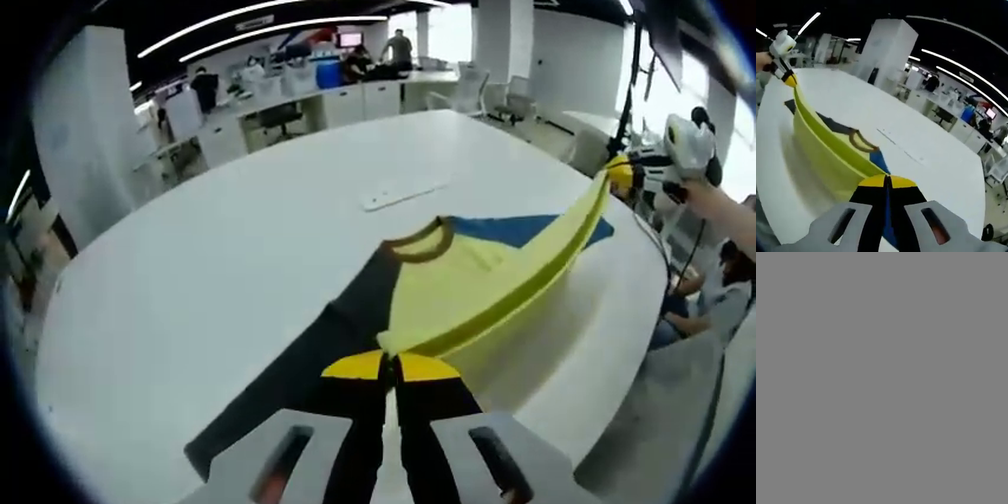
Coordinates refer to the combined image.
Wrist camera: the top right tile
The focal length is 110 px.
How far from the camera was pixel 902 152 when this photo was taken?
0.470 metres

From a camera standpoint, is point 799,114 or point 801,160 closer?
point 799,114

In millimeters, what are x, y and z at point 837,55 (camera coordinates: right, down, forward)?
(-2494, -3823, 4830)

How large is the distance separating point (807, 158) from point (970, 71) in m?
5.563

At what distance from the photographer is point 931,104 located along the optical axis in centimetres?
258.8

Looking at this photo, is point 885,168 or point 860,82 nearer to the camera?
point 885,168

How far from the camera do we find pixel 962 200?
297mm

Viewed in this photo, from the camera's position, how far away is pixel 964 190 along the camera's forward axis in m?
0.349

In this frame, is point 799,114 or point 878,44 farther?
point 878,44

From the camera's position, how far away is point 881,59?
2559mm

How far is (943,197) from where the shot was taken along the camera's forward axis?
1.007ft

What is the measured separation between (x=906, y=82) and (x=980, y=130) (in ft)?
6.762

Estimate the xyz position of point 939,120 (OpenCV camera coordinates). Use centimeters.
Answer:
(168.1, -16.3, 293.3)

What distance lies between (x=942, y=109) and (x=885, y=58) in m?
2.087

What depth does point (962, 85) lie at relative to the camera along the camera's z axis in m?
4.897

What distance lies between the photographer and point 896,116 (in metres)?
0.762

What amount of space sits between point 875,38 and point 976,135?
3600mm
